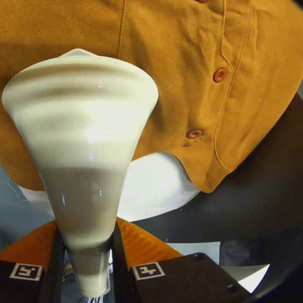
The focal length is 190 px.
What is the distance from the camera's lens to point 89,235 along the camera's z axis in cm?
10.2

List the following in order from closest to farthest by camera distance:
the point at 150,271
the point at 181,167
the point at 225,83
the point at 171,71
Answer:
the point at 150,271 < the point at 171,71 < the point at 225,83 < the point at 181,167

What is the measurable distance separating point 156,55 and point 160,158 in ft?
0.424

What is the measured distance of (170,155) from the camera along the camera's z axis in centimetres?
22.0

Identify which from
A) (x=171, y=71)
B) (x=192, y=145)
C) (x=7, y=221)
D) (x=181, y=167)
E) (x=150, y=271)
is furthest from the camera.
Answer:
(x=7, y=221)

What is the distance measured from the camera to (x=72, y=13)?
3.25 inches

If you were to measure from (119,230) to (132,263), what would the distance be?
0.041 metres

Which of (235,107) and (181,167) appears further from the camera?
(181,167)

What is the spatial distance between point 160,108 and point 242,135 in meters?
0.132

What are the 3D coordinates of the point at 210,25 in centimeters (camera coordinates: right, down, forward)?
(5.9, -10.8, 10.8)

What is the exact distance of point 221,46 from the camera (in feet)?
0.417

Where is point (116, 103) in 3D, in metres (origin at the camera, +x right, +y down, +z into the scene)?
(-0.019, -0.031, 0.100)

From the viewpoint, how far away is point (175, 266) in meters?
0.074

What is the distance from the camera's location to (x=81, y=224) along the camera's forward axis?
3.93 inches

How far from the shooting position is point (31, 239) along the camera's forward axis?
88 millimetres

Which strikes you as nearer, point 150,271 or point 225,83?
point 150,271

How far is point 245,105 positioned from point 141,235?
0.184 metres

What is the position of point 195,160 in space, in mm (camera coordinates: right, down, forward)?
(57, 14, 234)

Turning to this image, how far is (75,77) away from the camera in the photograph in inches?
3.43

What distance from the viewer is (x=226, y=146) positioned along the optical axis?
0.227 meters

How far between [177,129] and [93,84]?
0.106 m

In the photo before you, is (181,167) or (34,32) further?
(181,167)
